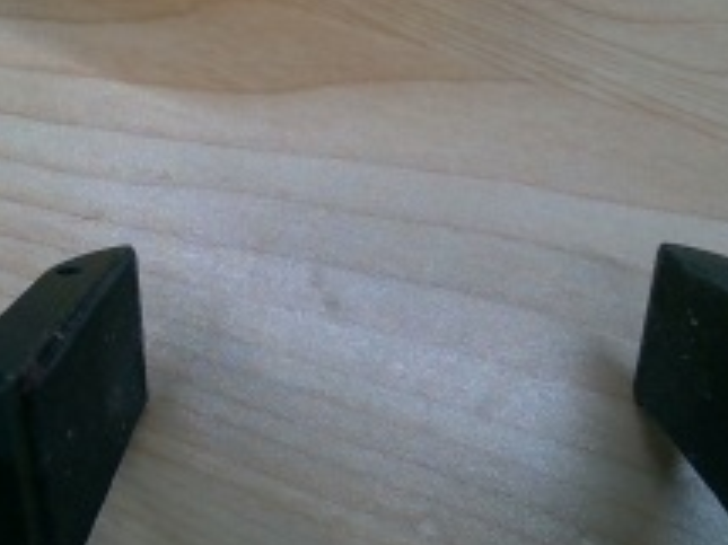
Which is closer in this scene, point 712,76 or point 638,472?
point 638,472

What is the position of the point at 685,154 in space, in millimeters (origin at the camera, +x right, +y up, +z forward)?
(54, 20, 127)

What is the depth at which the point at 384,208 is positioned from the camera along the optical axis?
0.119 metres

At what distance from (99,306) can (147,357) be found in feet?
0.099

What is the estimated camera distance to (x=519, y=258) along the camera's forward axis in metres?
0.116

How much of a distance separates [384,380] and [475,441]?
15mm

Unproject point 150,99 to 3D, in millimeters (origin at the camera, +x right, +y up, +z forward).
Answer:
(-38, 30, 128)

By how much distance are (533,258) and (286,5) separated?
0.225 feet

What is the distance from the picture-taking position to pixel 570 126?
128mm

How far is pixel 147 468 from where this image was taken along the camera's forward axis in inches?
3.86

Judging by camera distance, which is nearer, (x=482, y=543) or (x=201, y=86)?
(x=482, y=543)

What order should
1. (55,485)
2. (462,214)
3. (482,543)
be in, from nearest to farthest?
(55,485) < (482,543) < (462,214)

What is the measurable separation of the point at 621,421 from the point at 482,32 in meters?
0.075

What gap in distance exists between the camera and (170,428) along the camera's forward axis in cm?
10.1

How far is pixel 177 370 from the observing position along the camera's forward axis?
0.343ft

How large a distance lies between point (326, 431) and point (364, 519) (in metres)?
0.013

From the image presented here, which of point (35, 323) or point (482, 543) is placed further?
point (482, 543)

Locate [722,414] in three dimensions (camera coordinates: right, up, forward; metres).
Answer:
(0.037, -0.015, 0.078)

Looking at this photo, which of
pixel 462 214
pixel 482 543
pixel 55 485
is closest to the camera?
pixel 55 485

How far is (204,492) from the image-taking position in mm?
97

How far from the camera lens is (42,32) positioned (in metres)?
0.135

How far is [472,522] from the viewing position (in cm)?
9.7

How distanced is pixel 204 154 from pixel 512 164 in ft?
0.169
